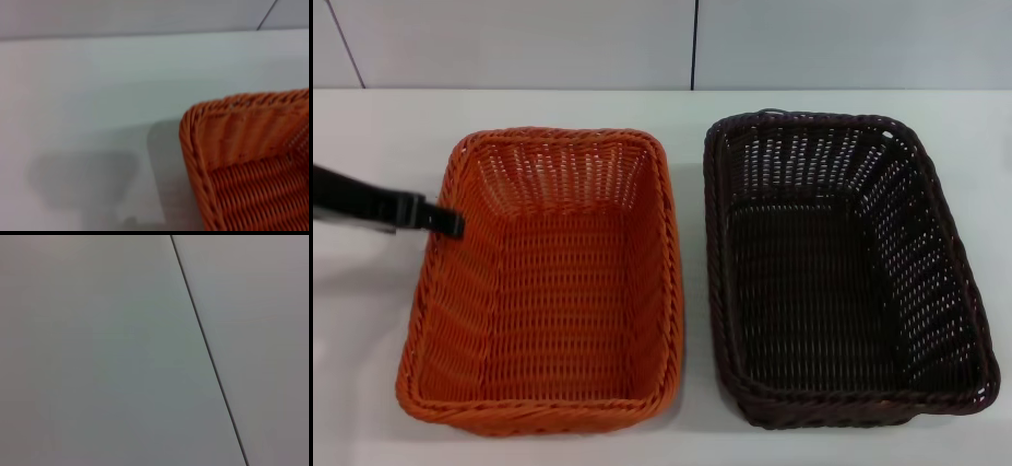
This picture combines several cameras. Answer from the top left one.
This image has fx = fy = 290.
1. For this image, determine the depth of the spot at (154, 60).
It's about 379 millimeters away.
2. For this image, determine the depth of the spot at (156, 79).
It's about 363 millimeters away.
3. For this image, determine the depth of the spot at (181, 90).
It's about 362 millimeters away.
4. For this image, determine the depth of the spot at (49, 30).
It's about 360 millimeters away.
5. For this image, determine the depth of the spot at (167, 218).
It's about 278 millimeters away.
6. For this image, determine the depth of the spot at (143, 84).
It's about 354 millimeters away.
